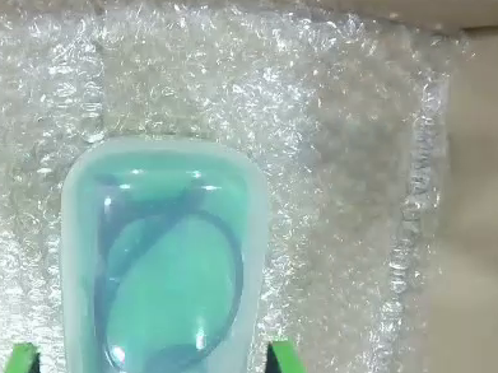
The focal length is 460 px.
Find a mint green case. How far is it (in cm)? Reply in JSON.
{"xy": [164, 218], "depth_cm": 13.2}
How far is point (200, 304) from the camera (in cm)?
14.2
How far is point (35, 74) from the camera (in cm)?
13.3
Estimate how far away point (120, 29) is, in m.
0.130
